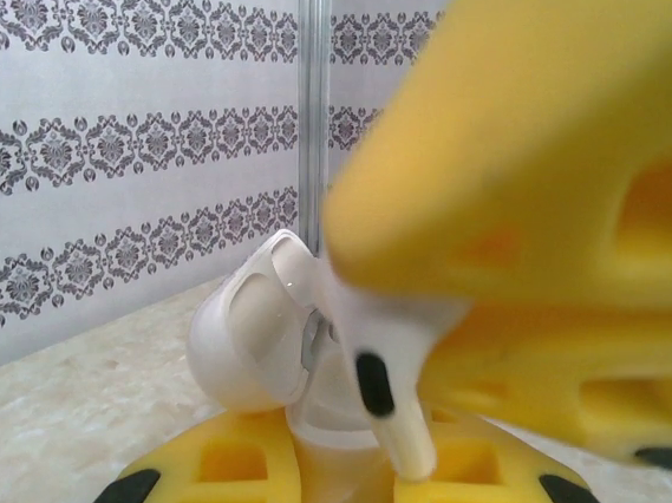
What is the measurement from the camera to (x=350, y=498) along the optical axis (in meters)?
0.070

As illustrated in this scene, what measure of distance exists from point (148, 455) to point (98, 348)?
50.6 centimetres

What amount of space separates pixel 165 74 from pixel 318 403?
0.586 meters

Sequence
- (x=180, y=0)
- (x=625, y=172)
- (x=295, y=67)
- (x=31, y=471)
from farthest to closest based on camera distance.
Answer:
1. (x=295, y=67)
2. (x=180, y=0)
3. (x=31, y=471)
4. (x=625, y=172)

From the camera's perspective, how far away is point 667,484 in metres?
0.353

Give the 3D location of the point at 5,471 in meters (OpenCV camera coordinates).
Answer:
(-0.252, 0.168, 0.354)

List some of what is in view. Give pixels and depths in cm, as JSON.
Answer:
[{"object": "charging case", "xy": [319, 444], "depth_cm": 6.8}]

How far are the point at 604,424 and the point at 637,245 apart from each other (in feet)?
0.087

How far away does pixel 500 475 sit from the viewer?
0.205 ft

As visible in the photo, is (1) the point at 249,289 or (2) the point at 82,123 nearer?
(1) the point at 249,289

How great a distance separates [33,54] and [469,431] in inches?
21.33

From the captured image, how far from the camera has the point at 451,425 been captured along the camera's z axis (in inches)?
2.95

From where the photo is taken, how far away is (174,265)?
0.640m

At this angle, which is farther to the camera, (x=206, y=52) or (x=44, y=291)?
(x=206, y=52)

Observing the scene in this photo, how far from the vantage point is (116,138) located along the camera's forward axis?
538mm

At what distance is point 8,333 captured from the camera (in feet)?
1.603

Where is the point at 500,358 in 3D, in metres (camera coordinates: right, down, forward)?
(0.016, 0.010, 0.045)

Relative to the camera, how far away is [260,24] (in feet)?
2.178
